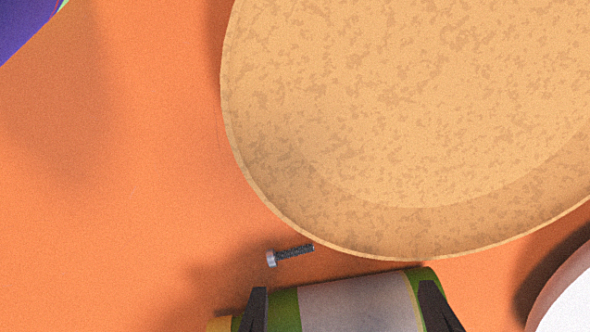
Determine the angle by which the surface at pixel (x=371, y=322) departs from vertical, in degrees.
33

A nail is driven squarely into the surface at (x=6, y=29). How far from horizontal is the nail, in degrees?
0

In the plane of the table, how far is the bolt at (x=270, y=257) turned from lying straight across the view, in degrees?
15

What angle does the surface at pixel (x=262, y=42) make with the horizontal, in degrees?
28

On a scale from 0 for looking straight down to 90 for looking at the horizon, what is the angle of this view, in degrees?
37

